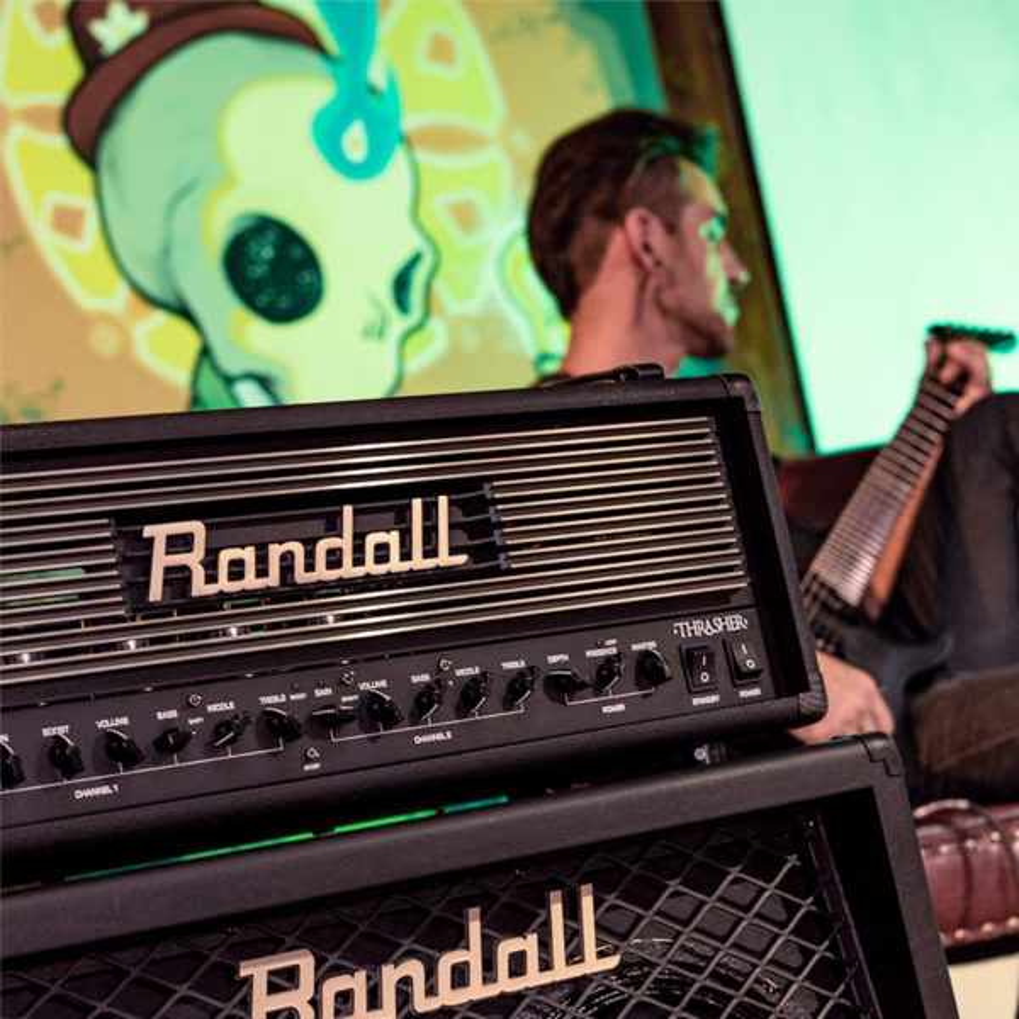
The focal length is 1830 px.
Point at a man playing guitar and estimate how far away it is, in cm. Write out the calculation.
Position in the image: (686, 304)
Opposite edges: (564, 136), (1018, 793)
Size in pixels = sqrt((1018 - 564)^2 + (793 - 136)^2) = 799 px
True size ≈ 101.9 cm
Distance from the camera = focal length * true size / size in pixels = 1830 * 101.9 / 799 = 233.4 cm
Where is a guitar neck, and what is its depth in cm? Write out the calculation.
Position in the image: (878, 503)
Opposite edges: (810, 620), (945, 388)
Size in pixels = sqrt((945 - 810)^2 + (620 - 388)^2) = 268 px
True size ≈ 31.8 cm
Distance from the camera = focal length * true size / size in pixels = 1830 * 31.8 / 268 = 217.1 cm
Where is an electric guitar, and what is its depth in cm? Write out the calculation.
Position in the image: (873, 532)
Opposite edges: (850, 661), (945, 325)
Size in pixels = sqrt((945 - 850)^2 + (661 - 325)^2) = 349 px
True size ≈ 40.8 cm
Distance from the camera = focal length * true size / size in pixels = 1830 * 40.8 / 349 = 213.9 cm
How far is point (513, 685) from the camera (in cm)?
138.1
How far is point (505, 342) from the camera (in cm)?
268.7
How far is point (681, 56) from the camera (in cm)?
287.1
